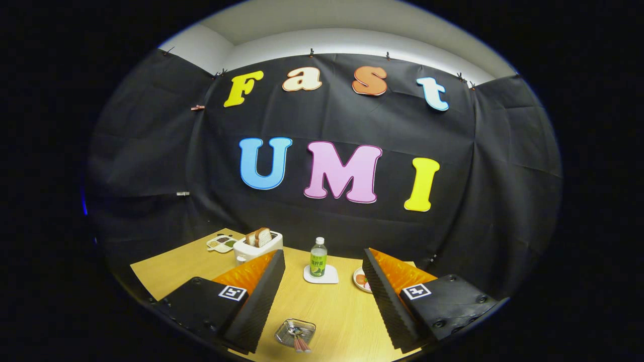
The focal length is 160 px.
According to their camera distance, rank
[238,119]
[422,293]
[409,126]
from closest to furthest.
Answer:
[422,293]
[409,126]
[238,119]

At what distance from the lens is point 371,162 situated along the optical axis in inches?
29.39

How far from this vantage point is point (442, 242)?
73.7 cm

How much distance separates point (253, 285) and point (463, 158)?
100.9 centimetres

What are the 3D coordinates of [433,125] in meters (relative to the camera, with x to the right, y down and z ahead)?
(0.557, -0.366, 0.660)

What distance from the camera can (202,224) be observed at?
0.957 meters

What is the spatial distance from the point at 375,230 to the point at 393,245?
0.154 metres

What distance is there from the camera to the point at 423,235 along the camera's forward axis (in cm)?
75.1

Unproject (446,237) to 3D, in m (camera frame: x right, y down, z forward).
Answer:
(0.722, 0.342, 0.750)

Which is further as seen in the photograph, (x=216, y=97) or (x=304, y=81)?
(x=216, y=97)

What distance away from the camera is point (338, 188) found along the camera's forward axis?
0.792 m

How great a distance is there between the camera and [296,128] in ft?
2.574

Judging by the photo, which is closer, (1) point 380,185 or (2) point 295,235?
(1) point 380,185

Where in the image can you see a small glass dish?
[295,332]

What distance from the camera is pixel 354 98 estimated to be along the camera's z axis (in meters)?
0.712

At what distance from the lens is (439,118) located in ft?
2.115

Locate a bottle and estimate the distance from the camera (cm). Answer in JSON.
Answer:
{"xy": [318, 257], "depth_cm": 55.4}

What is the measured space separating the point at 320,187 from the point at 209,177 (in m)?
0.791

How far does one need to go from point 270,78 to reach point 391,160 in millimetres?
908
